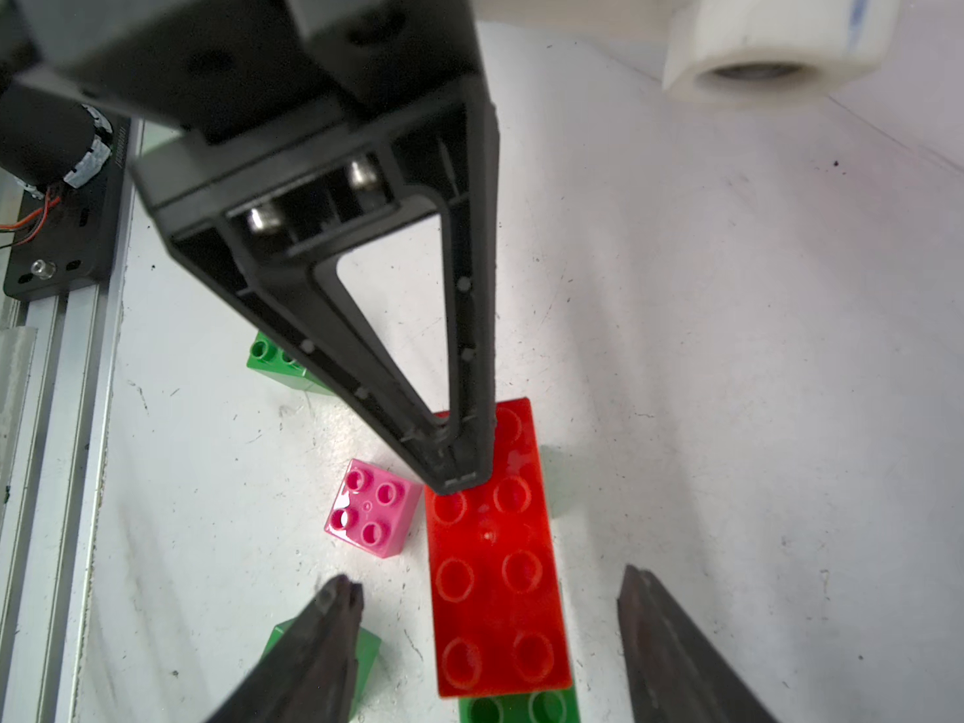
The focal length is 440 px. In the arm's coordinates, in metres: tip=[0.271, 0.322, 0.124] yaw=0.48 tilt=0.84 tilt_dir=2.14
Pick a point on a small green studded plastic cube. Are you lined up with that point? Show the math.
Small green studded plastic cube: pixel (536, 715)
Going straight down, the gripper lands at: (496, 592)
Offset right in the image ≈ 0.009 m
Offset up in the image ≈ -0.025 m
Image right, in the arm's axes = (cos(yaw), sin(yaw)) = (cos(0.48), sin(0.48)) = (0.887, 0.462)
Image up, in the arm's axes = (-sin(yaw), cos(yaw)) = (-0.462, 0.887)
Move = offset right × image right + offset up × image up = 0.009 × (0.887, 0.462) + (-0.025) × (-0.462, 0.887) = (0.020, -0.018) m
New position = tip + move = (0.271, 0.322) + (0.020, -0.018) = (0.291, 0.304) m
Distance to move = √(0.020² + (-0.018)²) = 0.027 m
Lined up (within 0.02 m)? 0.027 ≥ 0.02, so no
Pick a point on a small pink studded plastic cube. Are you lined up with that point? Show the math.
Small pink studded plastic cube: pixel (370, 516)
Going straight down, the gripper lands at: (496, 592)
Offset right in the image ≈ -0.061 m
Offset up in the image ≈ 0.018 m
Image right, in the arm's axes = (cos(yaw), sin(yaw)) = (cos(0.48), sin(0.48)) = (0.887, 0.462)
Image up, in the arm's axes = (-sin(yaw), cos(yaw)) = (-0.462, 0.887)
Move = offset right × image right + offset up × image up = -0.061 × (0.887, 0.462) + 0.018 × (-0.462, 0.887) = (-0.062, -0.012) m
New position = tip + move = (0.271, 0.322) + (-0.062, -0.012) = (0.209, 0.310) m
Distance to move = √((-0.062)² + (-0.012)²) = 0.063 m
Lined up (within 0.02 m)? 0.063 ≥ 0.02, so no
